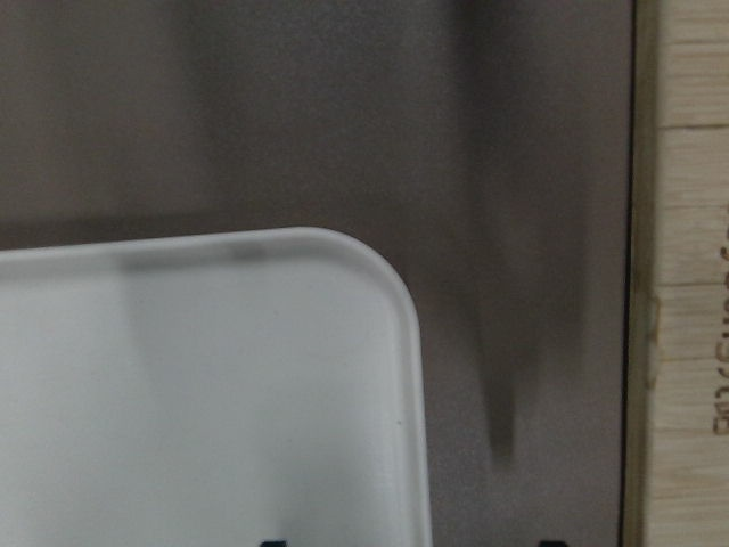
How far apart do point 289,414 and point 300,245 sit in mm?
57

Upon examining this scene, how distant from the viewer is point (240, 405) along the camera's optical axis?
17.6cm

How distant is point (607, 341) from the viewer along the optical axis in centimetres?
17.3

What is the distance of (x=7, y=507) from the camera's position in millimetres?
181

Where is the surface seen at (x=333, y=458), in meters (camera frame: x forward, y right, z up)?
(0.178, -0.011, -0.063)

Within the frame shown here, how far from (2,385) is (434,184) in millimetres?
157

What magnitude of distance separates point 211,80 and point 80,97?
4.1 centimetres

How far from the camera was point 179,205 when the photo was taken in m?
0.168

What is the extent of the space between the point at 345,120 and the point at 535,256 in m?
0.075

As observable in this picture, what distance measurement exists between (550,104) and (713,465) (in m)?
0.123

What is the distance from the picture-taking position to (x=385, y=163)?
0.547 feet

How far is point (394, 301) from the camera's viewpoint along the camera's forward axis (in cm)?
17.0

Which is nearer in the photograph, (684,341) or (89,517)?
(684,341)

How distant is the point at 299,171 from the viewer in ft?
0.548

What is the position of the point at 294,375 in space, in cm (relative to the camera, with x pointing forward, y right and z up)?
(17.4, -2.4, -3.4)

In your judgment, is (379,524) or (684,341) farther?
(379,524)

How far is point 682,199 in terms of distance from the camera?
5.94 inches

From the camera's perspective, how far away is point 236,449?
17.8 cm

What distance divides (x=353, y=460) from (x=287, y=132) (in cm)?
11.0

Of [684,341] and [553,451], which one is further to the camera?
[553,451]

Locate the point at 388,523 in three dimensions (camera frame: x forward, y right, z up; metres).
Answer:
(0.181, 0.008, -0.086)
